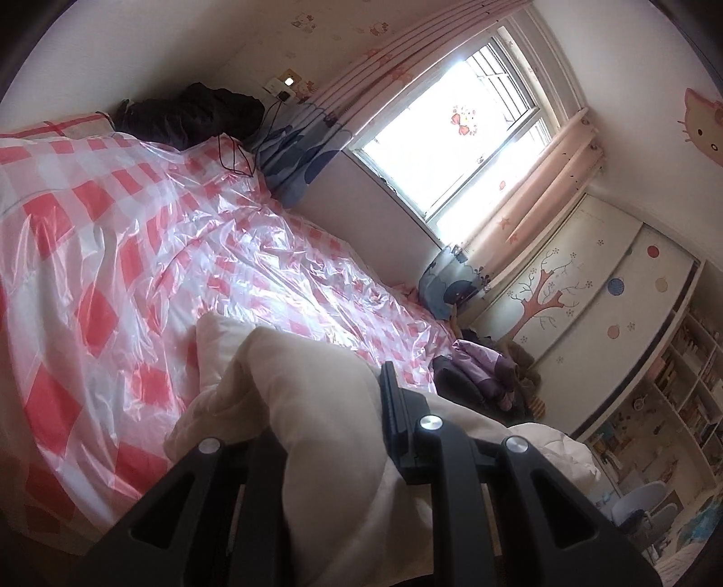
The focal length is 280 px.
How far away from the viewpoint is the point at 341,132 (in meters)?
1.019

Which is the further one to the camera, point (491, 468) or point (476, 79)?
point (476, 79)

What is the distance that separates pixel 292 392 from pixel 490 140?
2040 mm

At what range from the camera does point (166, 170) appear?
0.500 metres

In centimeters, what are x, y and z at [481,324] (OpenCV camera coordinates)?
(94.4, 17.9, 206.5)

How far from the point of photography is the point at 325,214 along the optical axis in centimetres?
132.0

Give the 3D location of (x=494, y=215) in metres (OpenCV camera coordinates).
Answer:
(0.824, -0.547, 1.545)

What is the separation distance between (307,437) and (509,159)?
6.820ft

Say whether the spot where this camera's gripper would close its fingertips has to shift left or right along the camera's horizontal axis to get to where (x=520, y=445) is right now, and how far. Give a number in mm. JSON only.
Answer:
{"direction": "right", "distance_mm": 47}

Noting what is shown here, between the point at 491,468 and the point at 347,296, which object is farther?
the point at 347,296

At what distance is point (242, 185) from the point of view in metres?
0.836

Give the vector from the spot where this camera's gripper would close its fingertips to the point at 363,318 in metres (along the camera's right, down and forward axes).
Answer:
(0.002, 0.025, 0.898)

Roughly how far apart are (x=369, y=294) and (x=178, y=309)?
0.891m

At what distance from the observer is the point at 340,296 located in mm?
1042

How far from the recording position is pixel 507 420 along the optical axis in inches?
41.46

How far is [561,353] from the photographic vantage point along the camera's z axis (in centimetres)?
149.9

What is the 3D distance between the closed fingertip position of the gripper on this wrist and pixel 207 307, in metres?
0.423

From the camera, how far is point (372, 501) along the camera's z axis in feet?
0.198

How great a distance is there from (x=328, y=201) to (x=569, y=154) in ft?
5.591

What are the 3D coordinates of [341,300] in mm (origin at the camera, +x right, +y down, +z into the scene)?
(-76, -5, 1017)

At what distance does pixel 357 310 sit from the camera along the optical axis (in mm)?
1043

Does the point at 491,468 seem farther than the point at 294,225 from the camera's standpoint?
No

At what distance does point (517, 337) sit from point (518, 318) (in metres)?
0.155

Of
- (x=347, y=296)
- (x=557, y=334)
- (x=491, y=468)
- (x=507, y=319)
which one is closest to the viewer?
(x=491, y=468)

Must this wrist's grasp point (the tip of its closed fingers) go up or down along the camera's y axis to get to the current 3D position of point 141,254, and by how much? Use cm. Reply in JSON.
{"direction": "up", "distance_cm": 9.9}

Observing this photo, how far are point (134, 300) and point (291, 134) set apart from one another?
3.292ft

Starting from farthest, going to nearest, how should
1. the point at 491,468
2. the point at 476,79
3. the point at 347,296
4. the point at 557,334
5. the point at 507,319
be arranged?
the point at 507,319 > the point at 557,334 > the point at 476,79 > the point at 347,296 > the point at 491,468
